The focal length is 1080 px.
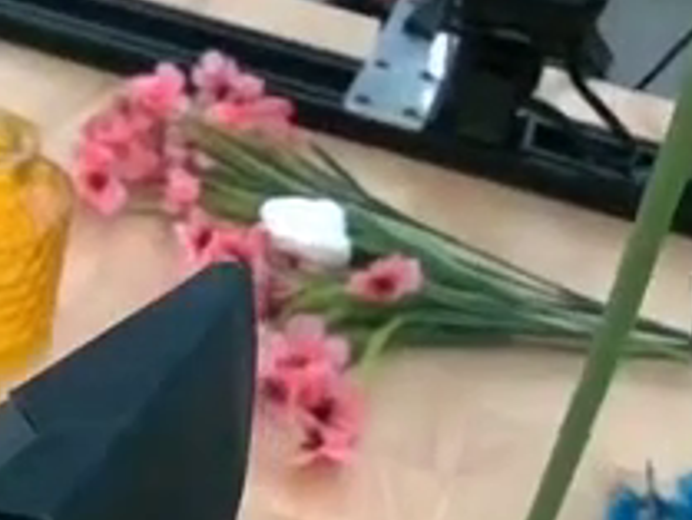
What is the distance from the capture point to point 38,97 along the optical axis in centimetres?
65.2

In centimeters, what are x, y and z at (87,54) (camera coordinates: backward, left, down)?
(-68.8, 16.6, -13.3)

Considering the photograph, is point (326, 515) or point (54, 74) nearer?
point (326, 515)

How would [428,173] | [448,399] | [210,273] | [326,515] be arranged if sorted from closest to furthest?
[210,273] → [326,515] → [448,399] → [428,173]

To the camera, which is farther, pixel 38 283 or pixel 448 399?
pixel 448 399

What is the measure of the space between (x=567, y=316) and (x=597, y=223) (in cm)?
11.8

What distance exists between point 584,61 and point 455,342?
196 mm

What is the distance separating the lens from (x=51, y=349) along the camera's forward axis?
488 millimetres

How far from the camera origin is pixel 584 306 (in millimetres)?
558

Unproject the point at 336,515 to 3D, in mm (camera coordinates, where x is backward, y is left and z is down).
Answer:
(-442, 3, 100)

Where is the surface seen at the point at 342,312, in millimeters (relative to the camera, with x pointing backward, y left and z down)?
(-506, 1, 23)

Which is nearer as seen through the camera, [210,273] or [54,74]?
[210,273]

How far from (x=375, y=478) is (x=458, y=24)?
0.279 m

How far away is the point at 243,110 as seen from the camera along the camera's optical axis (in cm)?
61.5

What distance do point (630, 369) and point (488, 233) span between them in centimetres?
11.8

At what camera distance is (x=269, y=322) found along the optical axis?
50.6cm

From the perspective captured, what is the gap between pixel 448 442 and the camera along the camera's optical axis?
19.06 inches

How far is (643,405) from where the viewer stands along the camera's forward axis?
525mm

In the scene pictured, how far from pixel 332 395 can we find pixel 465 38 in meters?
0.258

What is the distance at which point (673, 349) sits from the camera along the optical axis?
1.820ft

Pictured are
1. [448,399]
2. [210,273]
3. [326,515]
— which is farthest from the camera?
[448,399]

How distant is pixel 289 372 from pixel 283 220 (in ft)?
0.336

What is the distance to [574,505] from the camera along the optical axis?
469 mm
